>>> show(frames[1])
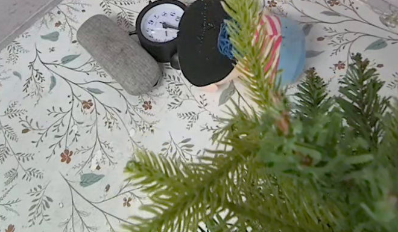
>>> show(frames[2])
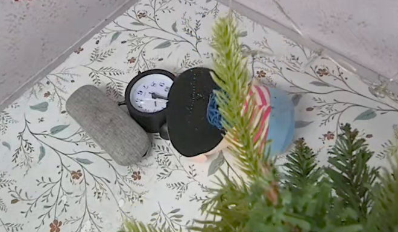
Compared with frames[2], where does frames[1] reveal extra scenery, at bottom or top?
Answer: bottom
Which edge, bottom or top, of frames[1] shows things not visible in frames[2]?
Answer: bottom
